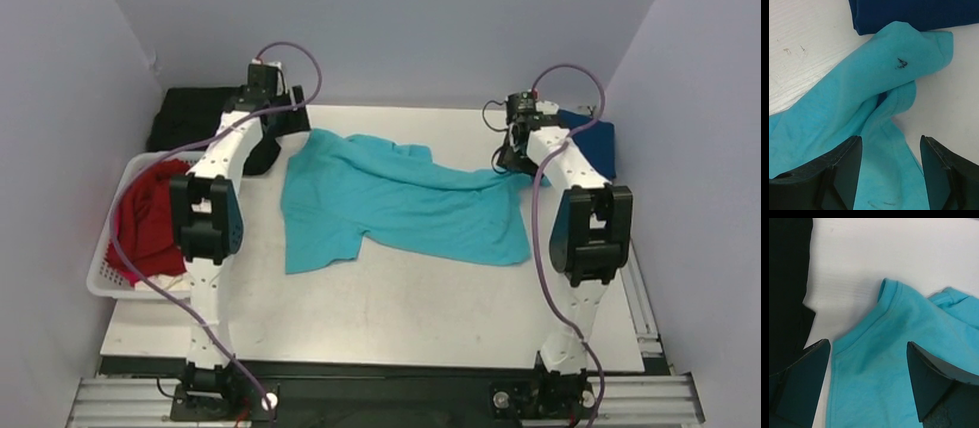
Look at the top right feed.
Does the TCP fall short of the navy blue t-shirt @ (941, 11) after 2.1 inches along its heading? Write 1 for yes and 0 for no. 1
My fingers vs the navy blue t-shirt @ (941, 11): how far apart, left to right (inches)? 2.0 right
